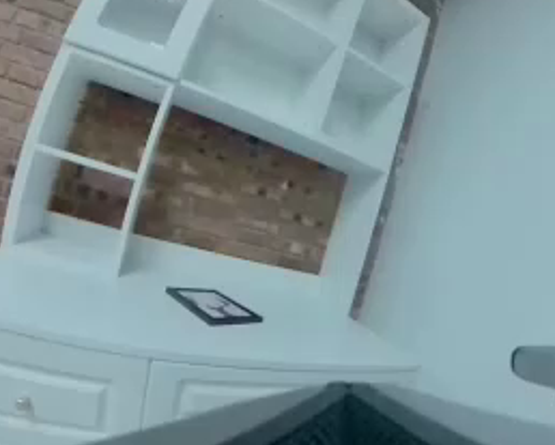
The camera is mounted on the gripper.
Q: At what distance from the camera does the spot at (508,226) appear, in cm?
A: The camera is 87.4 cm from the spot at (508,226).
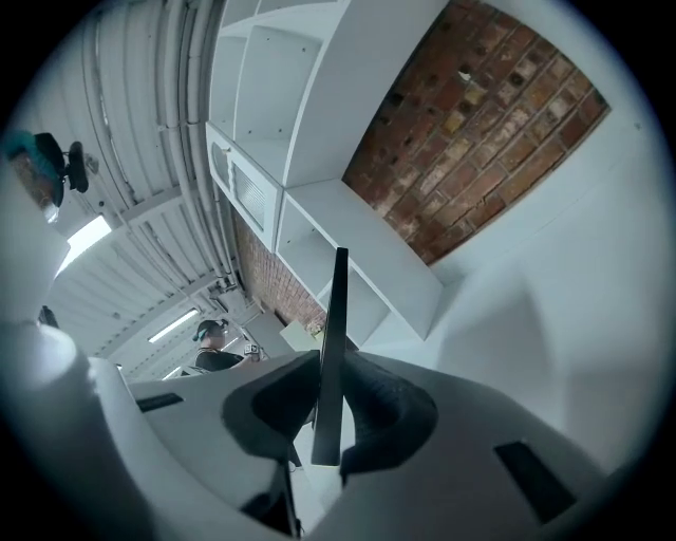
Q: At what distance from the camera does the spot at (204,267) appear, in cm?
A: The camera is 249.0 cm from the spot at (204,267).
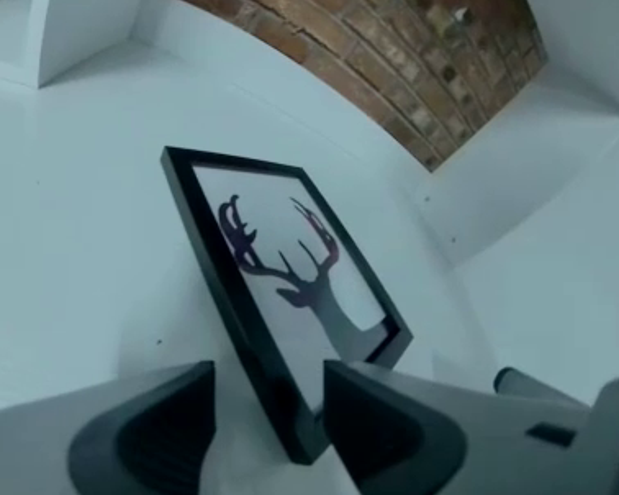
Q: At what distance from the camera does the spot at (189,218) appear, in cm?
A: The camera is 13.3 cm from the spot at (189,218).
